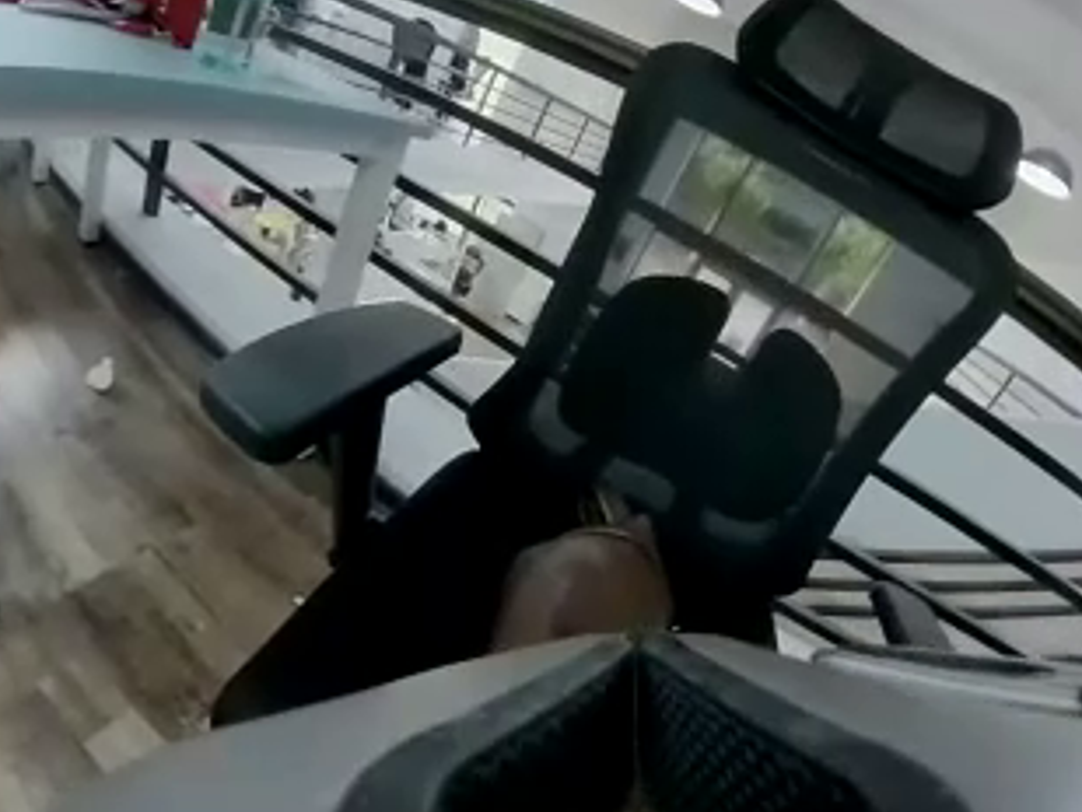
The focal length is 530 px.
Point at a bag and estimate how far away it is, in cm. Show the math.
Position in the image: (579, 582)
Edges: (503, 593), (663, 575)
Size in pixels = sqrt((663 - 503)**2 + (593 - 575)**2) = 161 px
Actual size ~ 14.1 cm
Depth = focal length * actual size / size in pixels = 530 * 14.1 / 161 = 46.4 cm
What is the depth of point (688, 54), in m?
0.543
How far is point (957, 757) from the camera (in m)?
0.055
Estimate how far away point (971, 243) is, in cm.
53.3
